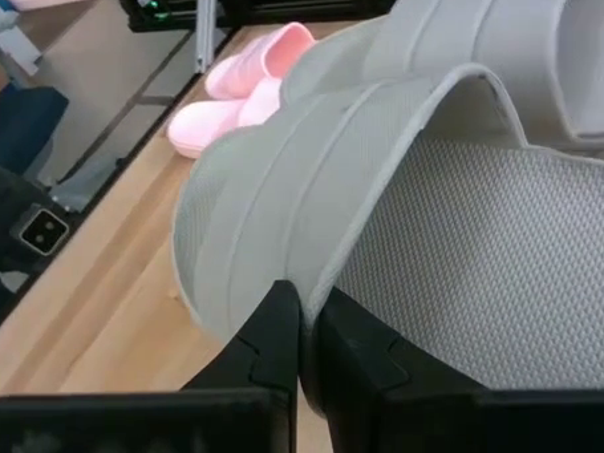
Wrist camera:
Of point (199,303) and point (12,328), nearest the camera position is point (199,303).
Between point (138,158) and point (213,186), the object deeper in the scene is point (138,158).
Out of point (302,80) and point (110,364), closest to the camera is point (302,80).
